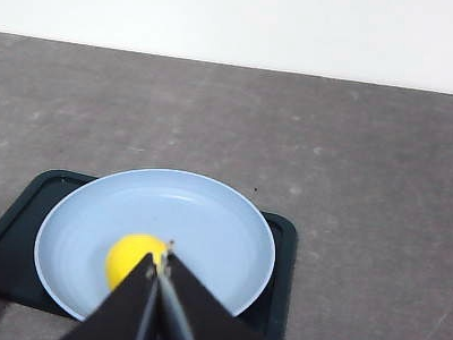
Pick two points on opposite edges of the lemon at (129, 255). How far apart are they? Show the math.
Actual span: about 4.7 cm
Edges: (104, 271), (158, 239)
Span in pixels = sqrt((158 - 104)^2 + (271 - 239)^2) = 63 px
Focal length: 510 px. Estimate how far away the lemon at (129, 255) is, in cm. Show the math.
Distance from the camera = focal length * actual span / span in pixels = 510 * 4.7 / 63 = 38.0 cm
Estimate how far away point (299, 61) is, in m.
0.749
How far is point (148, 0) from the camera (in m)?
0.763
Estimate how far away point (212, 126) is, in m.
0.638
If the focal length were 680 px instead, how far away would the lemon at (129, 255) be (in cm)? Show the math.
Distance from the camera = focal length * actual span / span in pixels = 680 * 4.7 / 63 = 50.7 cm
